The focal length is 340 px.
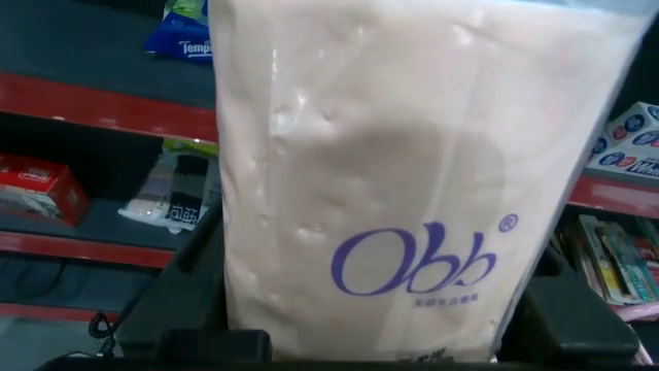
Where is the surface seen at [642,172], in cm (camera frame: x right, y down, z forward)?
(41.2, -1.7, 43.8)

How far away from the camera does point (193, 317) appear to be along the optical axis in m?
0.069

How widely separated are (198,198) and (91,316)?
56.5 centimetres

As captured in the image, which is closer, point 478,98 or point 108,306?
point 478,98

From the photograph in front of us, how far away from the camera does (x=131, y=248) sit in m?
0.667

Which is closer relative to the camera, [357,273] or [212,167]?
[357,273]

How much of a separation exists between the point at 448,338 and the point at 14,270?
126.9cm

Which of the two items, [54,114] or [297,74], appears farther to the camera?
[54,114]

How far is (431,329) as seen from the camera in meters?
0.074

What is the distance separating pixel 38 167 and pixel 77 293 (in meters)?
0.519

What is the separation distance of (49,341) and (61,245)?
490mm

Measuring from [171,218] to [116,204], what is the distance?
140 mm

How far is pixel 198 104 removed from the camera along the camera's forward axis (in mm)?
356

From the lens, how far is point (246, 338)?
0.066m

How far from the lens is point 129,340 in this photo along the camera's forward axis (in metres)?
0.065

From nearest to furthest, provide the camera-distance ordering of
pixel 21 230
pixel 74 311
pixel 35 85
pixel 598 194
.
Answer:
pixel 35 85, pixel 598 194, pixel 21 230, pixel 74 311

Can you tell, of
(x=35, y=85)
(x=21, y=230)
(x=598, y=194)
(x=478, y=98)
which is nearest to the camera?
(x=478, y=98)

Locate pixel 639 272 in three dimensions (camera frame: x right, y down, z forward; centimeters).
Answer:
(79.9, 22.4, 85.6)

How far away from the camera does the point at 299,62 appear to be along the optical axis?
0.176ft

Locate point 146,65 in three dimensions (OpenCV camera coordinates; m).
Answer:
(-0.206, -0.135, 0.373)

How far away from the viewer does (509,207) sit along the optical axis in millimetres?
63

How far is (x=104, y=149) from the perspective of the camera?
753mm

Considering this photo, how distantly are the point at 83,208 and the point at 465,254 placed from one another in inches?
31.68
